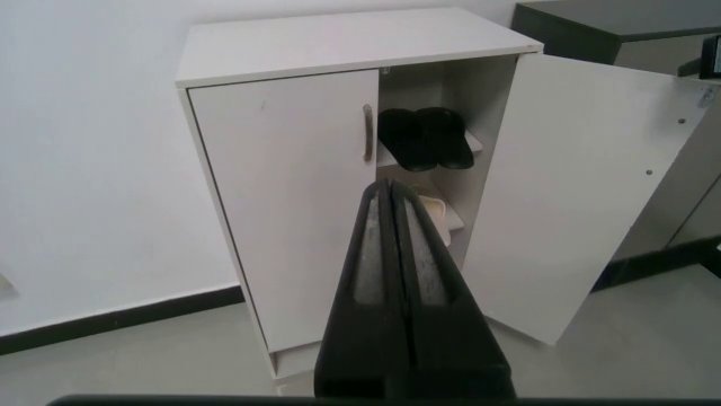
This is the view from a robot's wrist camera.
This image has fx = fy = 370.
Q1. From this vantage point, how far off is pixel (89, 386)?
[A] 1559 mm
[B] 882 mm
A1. B

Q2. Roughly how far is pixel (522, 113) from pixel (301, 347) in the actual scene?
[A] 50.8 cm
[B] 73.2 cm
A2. B

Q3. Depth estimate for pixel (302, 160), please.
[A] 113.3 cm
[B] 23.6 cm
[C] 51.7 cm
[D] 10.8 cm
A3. C

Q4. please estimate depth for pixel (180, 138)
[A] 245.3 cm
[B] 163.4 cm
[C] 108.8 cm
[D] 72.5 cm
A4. D

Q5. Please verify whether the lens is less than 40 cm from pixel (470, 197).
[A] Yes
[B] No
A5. B

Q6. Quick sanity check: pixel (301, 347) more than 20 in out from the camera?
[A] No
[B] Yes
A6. B

